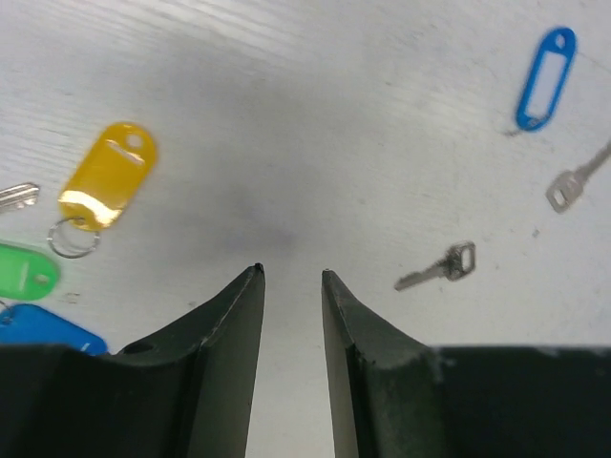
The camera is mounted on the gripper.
If the robot picked up the yellow-orange tag at (121, 157), would it need to carry it left or right to reach the green tag at (29, 274)? Return JSON.
Answer:
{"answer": "left"}
Which way across the photo must the blue tag at (555, 56) be dragged so that it reaches the green tag at (29, 274)? Answer right or left. Return JSON.
Answer:
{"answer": "left"}
For the small key at (456, 264) to end up at the green tag at (29, 274), does it shift right or left? Return JSON.
Answer:
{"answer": "left"}
For the green tag at (29, 274) to reach the blue tag at (555, 56), which vertical direction in the image does it need to move? Return JSON.
Answer:
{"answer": "up"}
The yellow-orange tag at (121, 157) stays put; to reach it, must the small key at (456, 264) move farther from the camera or closer to it? Return JSON.
Answer:
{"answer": "closer"}
